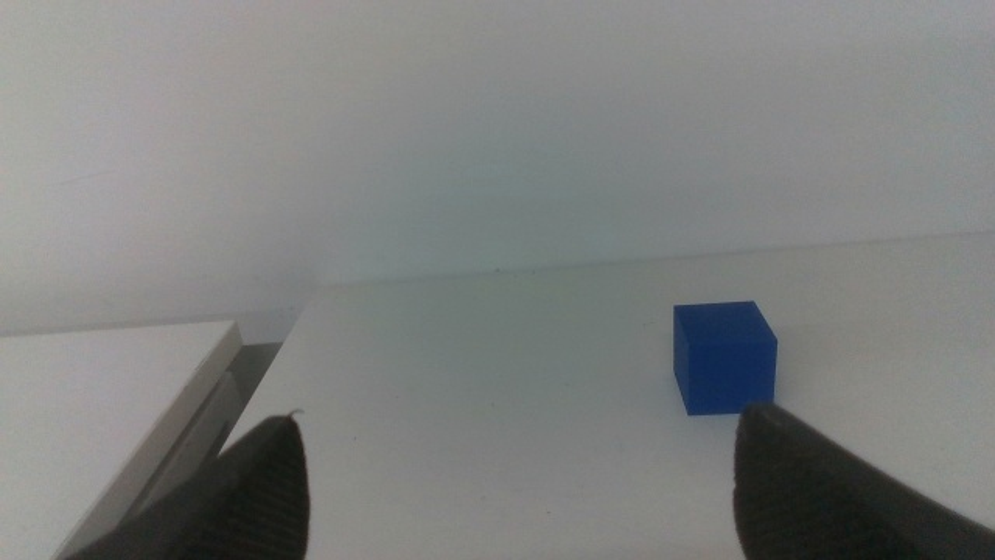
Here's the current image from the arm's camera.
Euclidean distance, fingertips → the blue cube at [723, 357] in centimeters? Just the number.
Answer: 30.7
